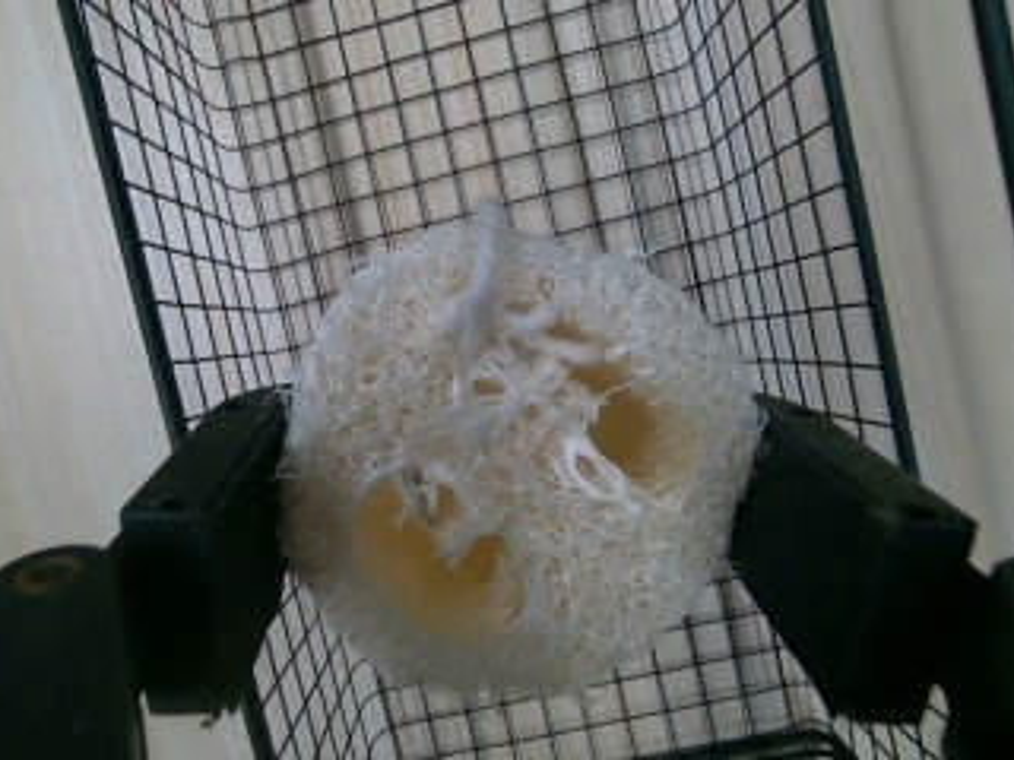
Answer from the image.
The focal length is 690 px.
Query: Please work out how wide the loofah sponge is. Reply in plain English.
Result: 5.1 cm or so.
